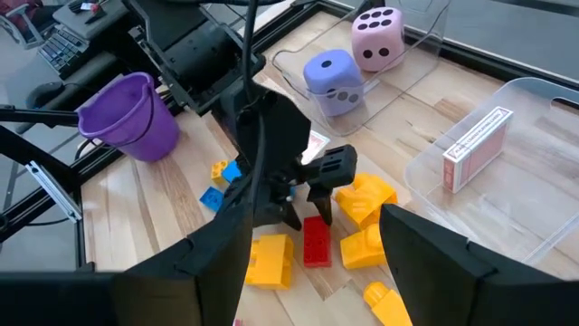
**Question:** left or right of the gripper, the card pack?
**Answer:** Right

**Question:** Along the approach vector, what's the offset from the TCP to the card pack?
**Answer:** Roughly 213 millimetres

